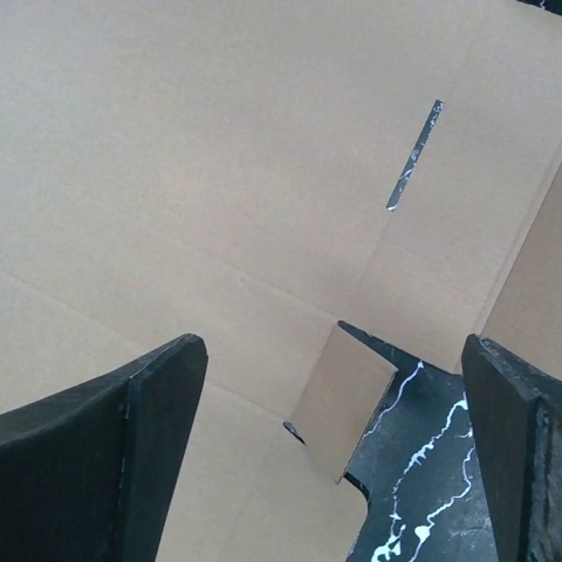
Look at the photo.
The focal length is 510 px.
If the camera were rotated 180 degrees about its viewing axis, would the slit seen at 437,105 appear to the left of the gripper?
yes

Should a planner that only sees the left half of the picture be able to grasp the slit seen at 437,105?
no

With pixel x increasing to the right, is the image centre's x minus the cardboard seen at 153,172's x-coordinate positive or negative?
positive

